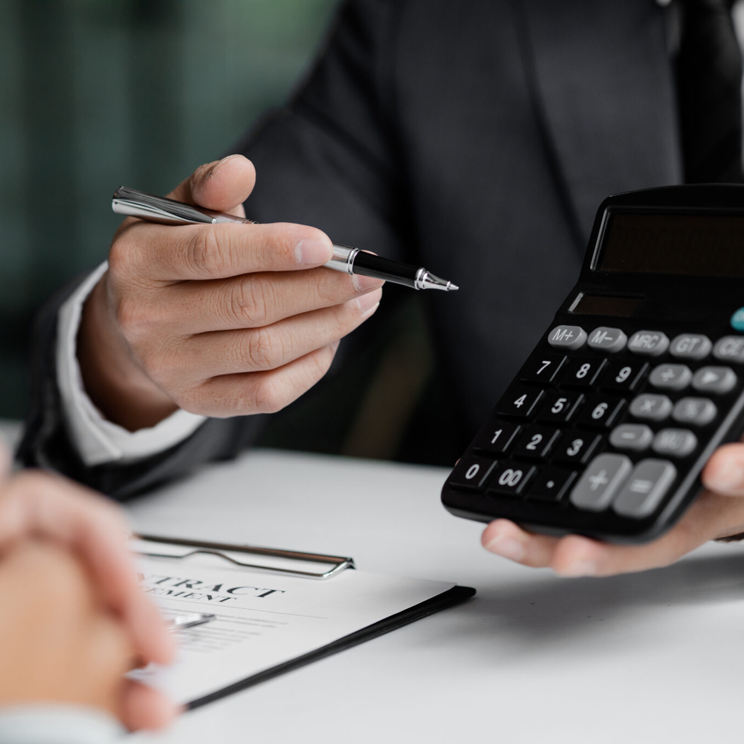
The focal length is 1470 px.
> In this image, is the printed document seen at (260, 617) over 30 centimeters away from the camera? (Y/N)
Y
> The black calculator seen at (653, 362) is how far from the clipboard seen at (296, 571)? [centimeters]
17.0 centimeters
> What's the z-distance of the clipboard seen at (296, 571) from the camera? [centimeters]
60.5 centimeters
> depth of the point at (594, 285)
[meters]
0.598 meters
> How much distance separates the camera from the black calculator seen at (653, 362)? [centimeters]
55.3 centimeters
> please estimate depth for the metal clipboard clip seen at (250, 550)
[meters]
0.631 meters
